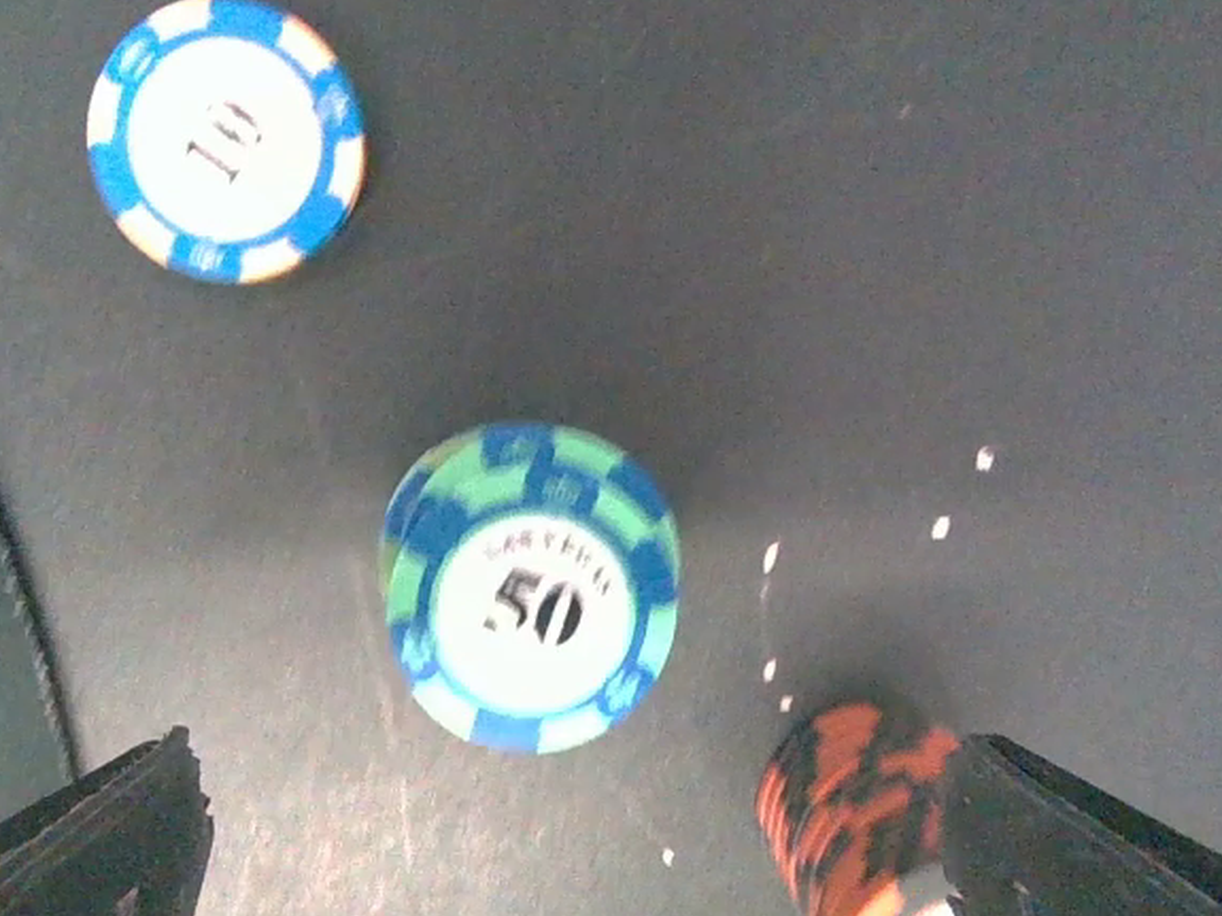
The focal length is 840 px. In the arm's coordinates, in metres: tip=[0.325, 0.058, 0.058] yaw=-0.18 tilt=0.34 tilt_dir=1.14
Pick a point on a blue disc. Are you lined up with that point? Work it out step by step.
Blue disc: at (226, 139)
Spot straight below the gripper: (557, 719)
Gap right in the picture ≈ -0.046 m
Gap up in the picture ≈ 0.082 m
Picture right, in the arm's axes = (cos(yaw), sin(yaw)) = (cos(-0.18), sin(-0.18)) = (0.984, -0.179)
Picture up, in the arm's axes = (-sin(yaw), cos(yaw)) = (0.179, 0.984)
Move = gap right × picture right + gap up × picture up = -0.046 × (0.984, -0.179) + 0.082 × (0.179, 0.984) = (-0.031, 0.089) m
Target = tip + move = (0.325, 0.058) + (-0.031, 0.089) = (0.294, 0.147) m
Distance to move = √((-0.031)² + 0.089²) = 0.094 m
Lined up (within 0.02 m)? 0.094 ≥ 0.02, so no
